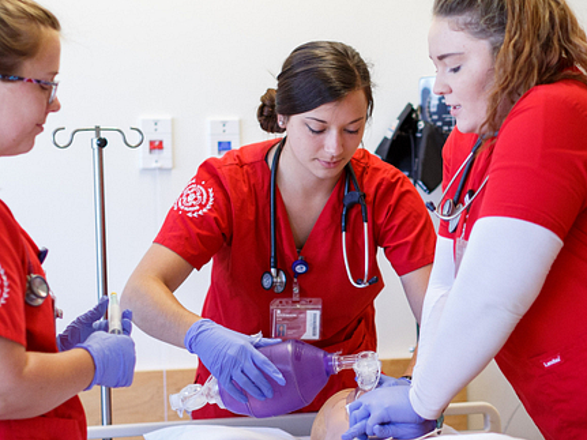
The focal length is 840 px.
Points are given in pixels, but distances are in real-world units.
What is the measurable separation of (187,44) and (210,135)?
11.7 inches

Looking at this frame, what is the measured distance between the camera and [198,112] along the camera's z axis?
108 inches

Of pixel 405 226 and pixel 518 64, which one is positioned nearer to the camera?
pixel 518 64

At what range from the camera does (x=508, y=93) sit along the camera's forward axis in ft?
4.06

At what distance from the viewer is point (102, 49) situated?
107 inches

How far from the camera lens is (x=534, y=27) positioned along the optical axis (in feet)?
3.98

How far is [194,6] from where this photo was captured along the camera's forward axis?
9.02ft

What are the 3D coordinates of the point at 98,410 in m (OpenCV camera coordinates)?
(-0.61, 0.60, 2.65)

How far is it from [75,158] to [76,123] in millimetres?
111

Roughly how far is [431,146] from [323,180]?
0.86 metres

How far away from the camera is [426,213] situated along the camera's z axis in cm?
199

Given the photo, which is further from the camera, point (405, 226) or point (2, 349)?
point (405, 226)

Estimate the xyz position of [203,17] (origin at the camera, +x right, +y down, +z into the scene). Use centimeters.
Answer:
(-29, -65, 275)

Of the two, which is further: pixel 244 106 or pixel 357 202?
pixel 244 106

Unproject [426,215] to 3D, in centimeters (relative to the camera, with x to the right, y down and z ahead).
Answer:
(32, -1, 200)

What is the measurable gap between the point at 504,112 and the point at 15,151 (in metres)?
0.71

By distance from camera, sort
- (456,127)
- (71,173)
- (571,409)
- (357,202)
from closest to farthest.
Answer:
1. (571,409)
2. (456,127)
3. (357,202)
4. (71,173)

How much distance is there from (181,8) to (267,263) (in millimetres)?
1159

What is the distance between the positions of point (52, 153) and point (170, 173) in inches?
14.5

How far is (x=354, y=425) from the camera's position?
145 cm

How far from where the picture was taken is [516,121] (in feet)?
3.79

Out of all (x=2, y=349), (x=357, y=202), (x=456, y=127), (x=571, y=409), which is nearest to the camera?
(x=2, y=349)

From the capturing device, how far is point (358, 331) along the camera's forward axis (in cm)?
202
